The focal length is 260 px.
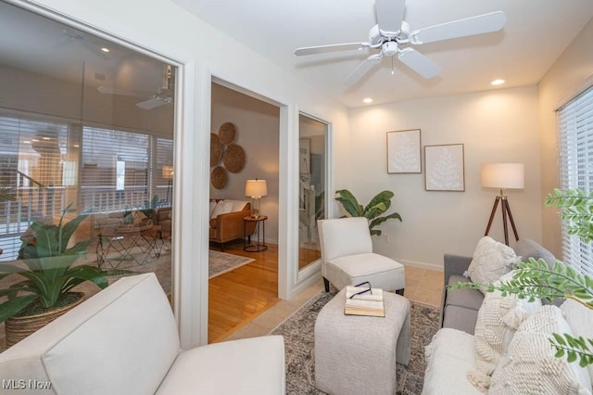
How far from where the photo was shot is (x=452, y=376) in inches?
44.9

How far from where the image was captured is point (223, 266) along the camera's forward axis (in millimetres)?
4031

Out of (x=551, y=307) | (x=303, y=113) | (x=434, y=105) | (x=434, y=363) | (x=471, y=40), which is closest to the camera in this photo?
(x=551, y=307)

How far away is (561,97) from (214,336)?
392 centimetres

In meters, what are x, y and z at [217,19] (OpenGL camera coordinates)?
(-0.62, 1.39, -2.01)

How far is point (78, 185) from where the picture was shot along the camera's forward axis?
4.90 feet

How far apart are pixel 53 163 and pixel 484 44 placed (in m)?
3.38

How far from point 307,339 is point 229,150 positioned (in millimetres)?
4684

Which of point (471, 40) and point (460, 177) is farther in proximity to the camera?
point (460, 177)

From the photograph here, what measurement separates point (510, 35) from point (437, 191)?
2.11 metres

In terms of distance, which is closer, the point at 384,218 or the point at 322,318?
the point at 322,318

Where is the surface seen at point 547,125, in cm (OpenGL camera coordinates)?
(284, 81, -293)

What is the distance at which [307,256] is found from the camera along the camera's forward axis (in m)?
3.58

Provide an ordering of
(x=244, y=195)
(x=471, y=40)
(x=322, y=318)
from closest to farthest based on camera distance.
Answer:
(x=322, y=318) → (x=471, y=40) → (x=244, y=195)

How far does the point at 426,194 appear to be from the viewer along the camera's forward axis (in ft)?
12.8

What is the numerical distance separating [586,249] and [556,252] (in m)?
0.68

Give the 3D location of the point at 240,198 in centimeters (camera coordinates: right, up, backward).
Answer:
(-130, -3, -599)

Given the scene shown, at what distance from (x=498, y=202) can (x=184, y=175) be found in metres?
3.79

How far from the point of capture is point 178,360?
50.1 inches

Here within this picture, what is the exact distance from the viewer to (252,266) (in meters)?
4.09

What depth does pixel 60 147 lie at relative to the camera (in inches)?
55.9

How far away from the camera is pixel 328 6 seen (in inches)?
72.6

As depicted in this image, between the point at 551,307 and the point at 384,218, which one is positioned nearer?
the point at 551,307
